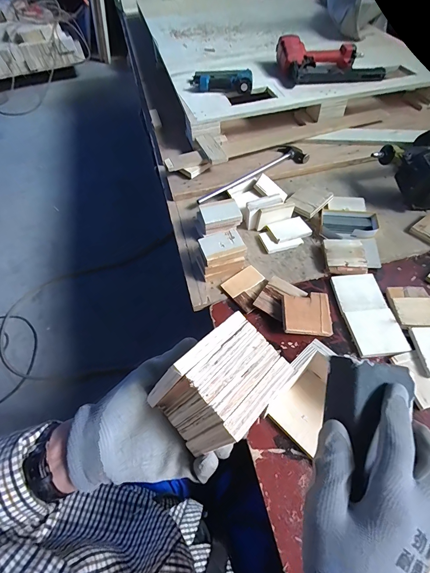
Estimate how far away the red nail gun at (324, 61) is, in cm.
97.0
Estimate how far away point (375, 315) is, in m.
0.567
